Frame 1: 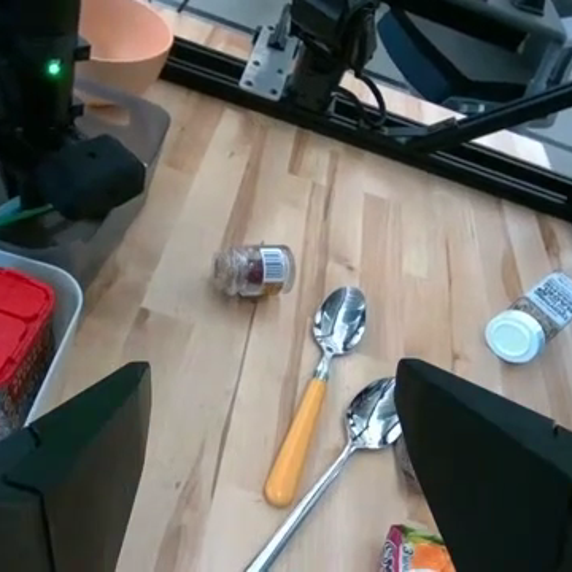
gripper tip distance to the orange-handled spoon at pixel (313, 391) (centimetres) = 27.7
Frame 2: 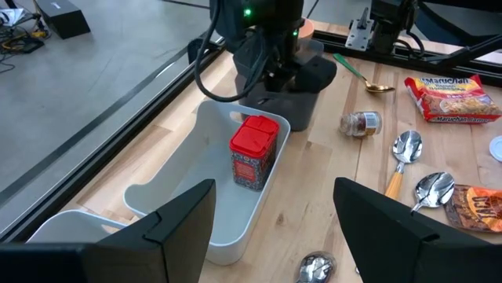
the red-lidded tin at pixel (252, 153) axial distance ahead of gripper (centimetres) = 18.4
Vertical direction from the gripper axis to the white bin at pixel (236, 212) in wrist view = down
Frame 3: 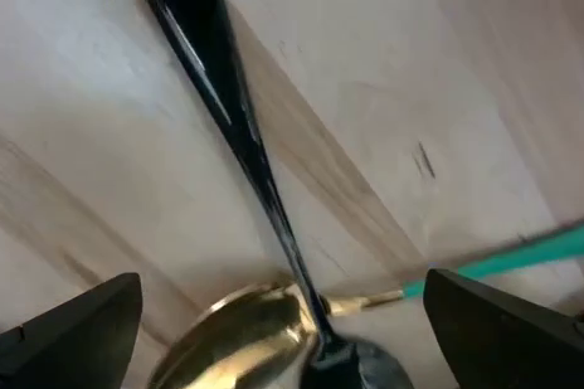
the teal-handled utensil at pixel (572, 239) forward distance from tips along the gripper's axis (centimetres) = 4.1
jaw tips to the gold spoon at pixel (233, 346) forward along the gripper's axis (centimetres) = 1.5
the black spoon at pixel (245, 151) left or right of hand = left
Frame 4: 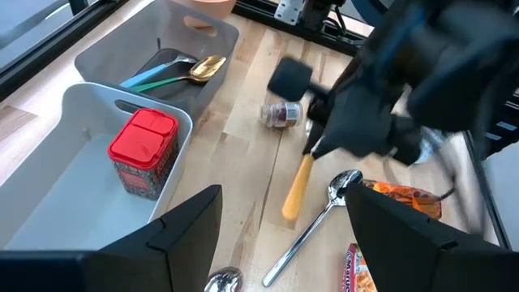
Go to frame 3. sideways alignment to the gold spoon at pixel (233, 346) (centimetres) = left by 1.8
